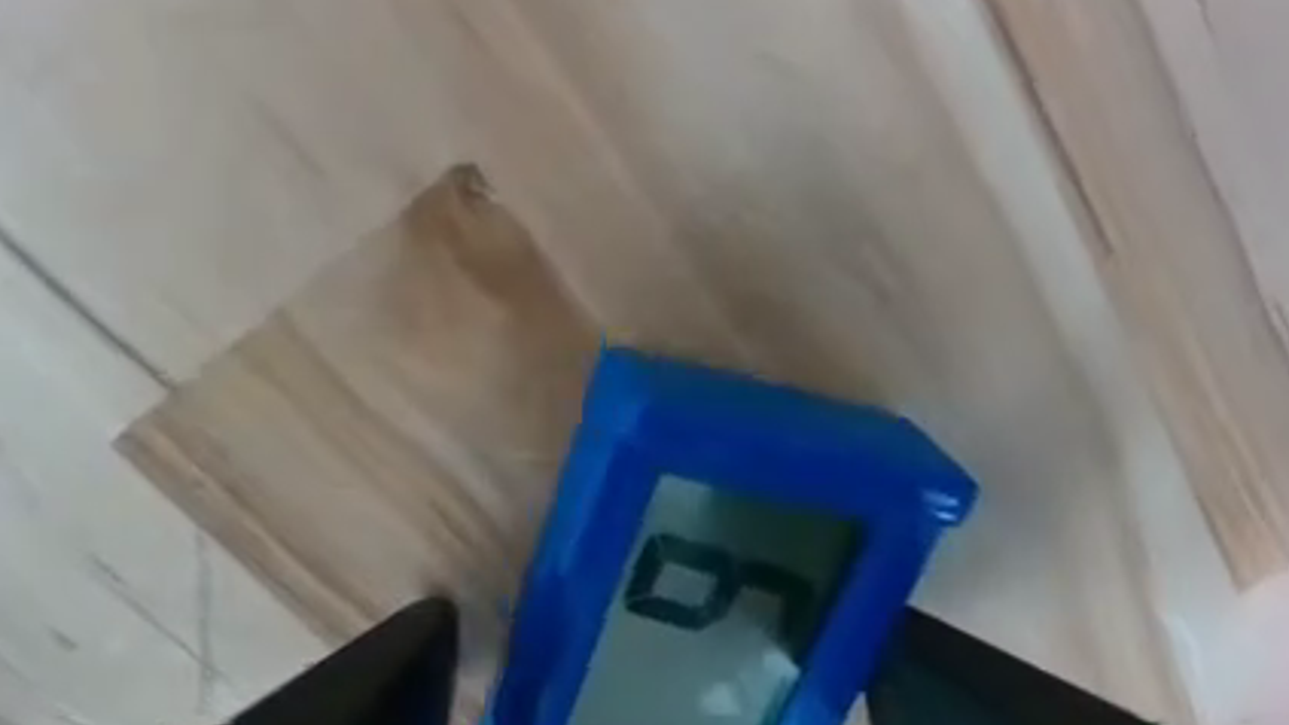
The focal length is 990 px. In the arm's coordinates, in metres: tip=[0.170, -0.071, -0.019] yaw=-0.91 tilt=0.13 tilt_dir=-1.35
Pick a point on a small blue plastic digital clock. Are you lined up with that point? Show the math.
Small blue plastic digital clock: pixel (696, 668)
Spot straight below the gripper: (655, 666)
Gap right in the picture ≈ -0.001 m
Gap up in the picture ≈ 0.012 m
Picture right, in the arm's axes = (cos(yaw), sin(yaw)) = (cos(-0.91), sin(-0.91)) = (0.614, -0.790)
Picture up, in the arm's axes = (-sin(yaw), cos(yaw)) = (0.790, 0.614)
Move = gap right · picture right + gap up · picture up = -0.001 · (0.614, -0.790) + 0.012 · (0.790, 0.614) = (0.009, 0.008) m
Goal = tip + move = (0.170, -0.071) + (0.009, 0.008) = (0.179, -0.063) m
Distance to move = √(0.009² + 0.008²) = 0.012 m
Lined up (within 0.02 m)? 0.012 < 0.02, so yes
